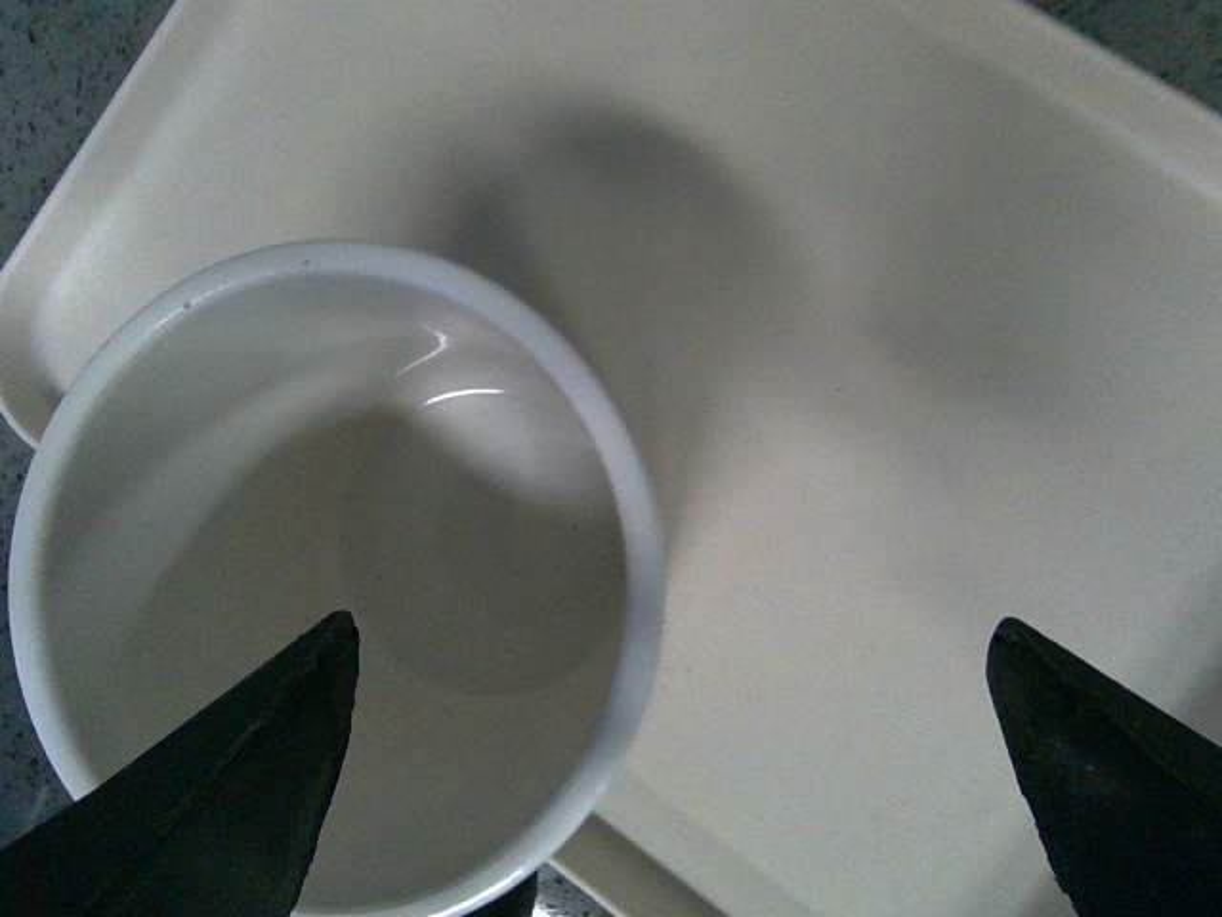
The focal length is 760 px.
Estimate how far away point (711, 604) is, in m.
0.169
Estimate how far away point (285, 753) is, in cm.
8.0
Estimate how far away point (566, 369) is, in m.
0.094
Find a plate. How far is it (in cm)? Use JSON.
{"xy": [917, 383], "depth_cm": 16.8}
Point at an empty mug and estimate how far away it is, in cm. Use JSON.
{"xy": [327, 575], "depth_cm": 17.2}
